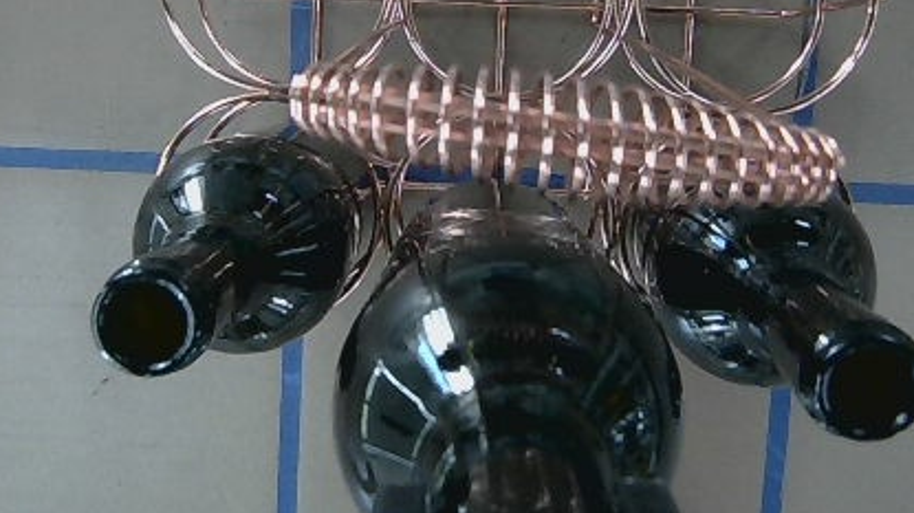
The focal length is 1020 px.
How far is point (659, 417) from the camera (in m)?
0.190
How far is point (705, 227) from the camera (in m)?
0.330
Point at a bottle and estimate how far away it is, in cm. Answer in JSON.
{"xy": [249, 223], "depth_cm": 29.7}
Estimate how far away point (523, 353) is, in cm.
18.2
